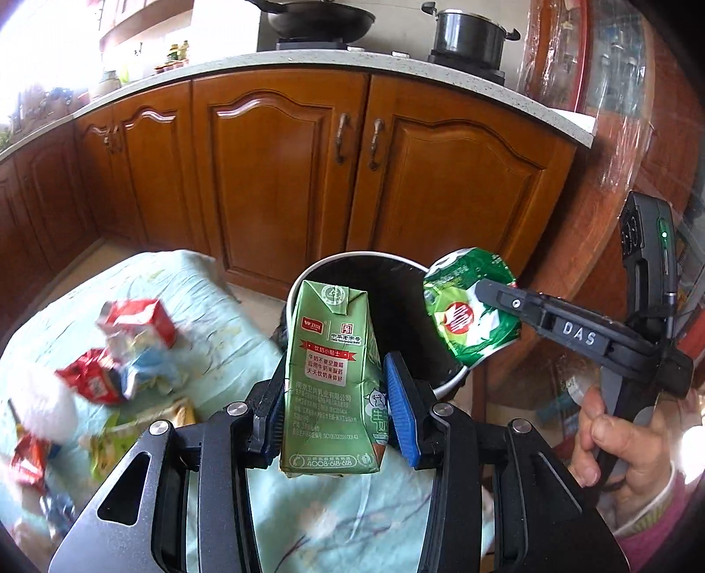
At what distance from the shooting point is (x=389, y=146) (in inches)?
19.40

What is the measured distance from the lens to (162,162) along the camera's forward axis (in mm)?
653

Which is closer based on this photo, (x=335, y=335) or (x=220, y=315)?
(x=335, y=335)

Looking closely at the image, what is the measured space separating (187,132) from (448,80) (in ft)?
2.143

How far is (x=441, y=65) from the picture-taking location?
368mm

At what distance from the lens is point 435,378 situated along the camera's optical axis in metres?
0.256

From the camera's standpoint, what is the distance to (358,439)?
86 millimetres

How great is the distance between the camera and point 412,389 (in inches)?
3.49

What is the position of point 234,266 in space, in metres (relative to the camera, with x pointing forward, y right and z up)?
(0.858, -0.348, 0.077)

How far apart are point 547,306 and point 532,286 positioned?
646 millimetres

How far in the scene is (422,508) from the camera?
0.511ft

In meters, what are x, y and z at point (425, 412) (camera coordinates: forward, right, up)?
(0.077, 0.027, -0.039)

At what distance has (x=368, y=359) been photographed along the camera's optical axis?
4.37 inches

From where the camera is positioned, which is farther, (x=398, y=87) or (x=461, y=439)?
(x=398, y=87)

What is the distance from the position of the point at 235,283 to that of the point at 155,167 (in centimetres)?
50.5

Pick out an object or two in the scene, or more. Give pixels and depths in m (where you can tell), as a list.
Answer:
- red crumpled wrapper (90,381)
- pale green floral cloth (229,326): 0.267 m
- red logo (467,313): 0.202 m

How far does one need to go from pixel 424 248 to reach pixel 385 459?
1.710 feet
